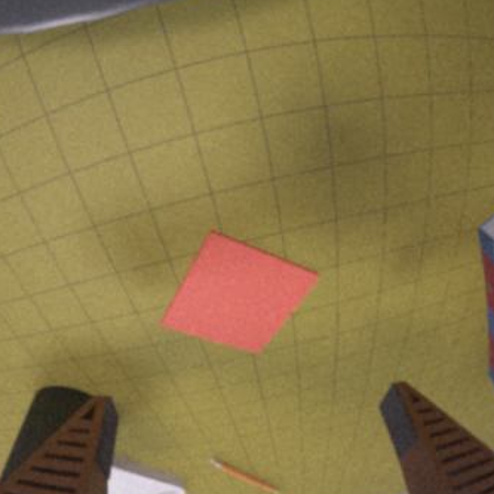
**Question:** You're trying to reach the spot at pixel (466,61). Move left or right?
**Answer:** Right.

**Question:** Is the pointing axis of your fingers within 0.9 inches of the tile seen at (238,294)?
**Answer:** Yes.

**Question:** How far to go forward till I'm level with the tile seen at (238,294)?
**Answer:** 2.0 inches.

